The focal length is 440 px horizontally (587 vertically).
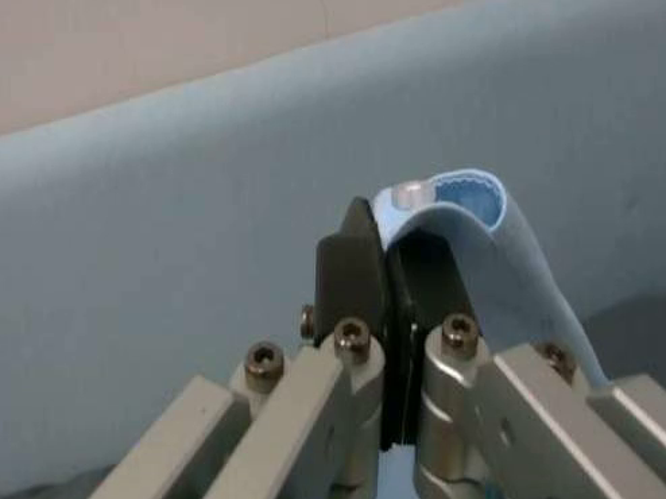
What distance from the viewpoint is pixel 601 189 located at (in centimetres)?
60.7

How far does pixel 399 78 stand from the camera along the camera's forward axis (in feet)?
1.767

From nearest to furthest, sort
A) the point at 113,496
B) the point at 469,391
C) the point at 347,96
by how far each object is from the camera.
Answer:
the point at 113,496 → the point at 469,391 → the point at 347,96

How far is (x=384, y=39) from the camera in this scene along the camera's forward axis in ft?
1.854

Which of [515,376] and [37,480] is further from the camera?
[37,480]

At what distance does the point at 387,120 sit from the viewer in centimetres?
54.6

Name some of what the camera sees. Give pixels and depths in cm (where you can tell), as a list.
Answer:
- white button (413, 194)
- cloth (499, 256): 12.5 cm

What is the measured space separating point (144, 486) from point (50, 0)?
0.662 m

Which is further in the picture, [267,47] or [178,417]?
[267,47]

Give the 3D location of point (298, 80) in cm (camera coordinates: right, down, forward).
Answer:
(-4.3, -15.9, 54.3)

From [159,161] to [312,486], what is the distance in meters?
0.512

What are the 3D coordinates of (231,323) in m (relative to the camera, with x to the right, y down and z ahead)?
(-0.137, 0.074, 0.591)

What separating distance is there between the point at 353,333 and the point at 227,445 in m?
0.033

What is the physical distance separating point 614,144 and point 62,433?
81.4 centimetres

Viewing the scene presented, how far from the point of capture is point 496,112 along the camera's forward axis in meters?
0.559

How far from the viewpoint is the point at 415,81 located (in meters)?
0.540

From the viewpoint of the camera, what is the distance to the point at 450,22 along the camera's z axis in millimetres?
568

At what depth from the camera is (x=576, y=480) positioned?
2.46 inches
